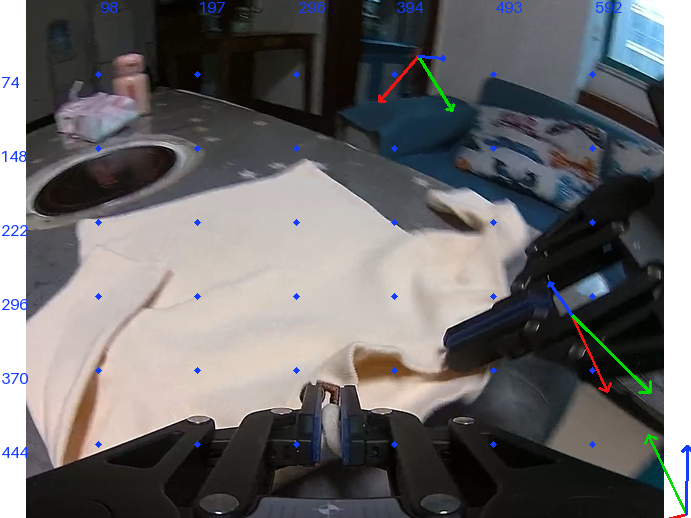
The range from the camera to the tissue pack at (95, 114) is fifty-seven centimetres.
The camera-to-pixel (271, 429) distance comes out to nine centimetres.
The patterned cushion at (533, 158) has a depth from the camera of one hundred thirty-two centimetres.
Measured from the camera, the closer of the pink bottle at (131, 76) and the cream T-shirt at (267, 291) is the cream T-shirt.
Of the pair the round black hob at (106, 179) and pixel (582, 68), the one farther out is pixel (582, 68).
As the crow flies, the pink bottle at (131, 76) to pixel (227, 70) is one hundred sixty-two centimetres.
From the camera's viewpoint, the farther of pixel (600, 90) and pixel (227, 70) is pixel (227, 70).
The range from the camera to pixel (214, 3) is three hundred twenty-seven centimetres.
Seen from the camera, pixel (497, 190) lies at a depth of one hundred twenty-eight centimetres.
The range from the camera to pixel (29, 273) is twenty-eight centimetres.
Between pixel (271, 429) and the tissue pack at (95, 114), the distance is seventy-three centimetres.
